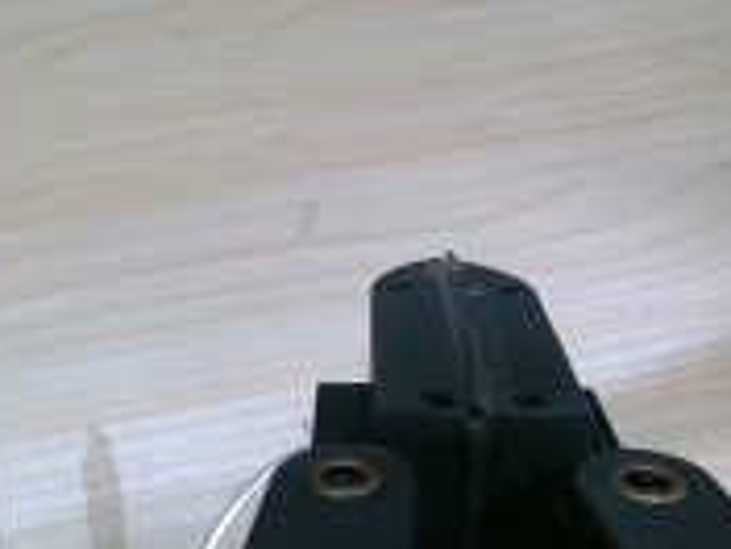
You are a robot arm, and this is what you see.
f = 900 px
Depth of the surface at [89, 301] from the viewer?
11.6 inches
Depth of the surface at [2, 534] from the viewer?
9.7 inches
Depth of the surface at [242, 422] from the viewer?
10.7 inches
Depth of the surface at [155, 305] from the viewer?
11.6 inches
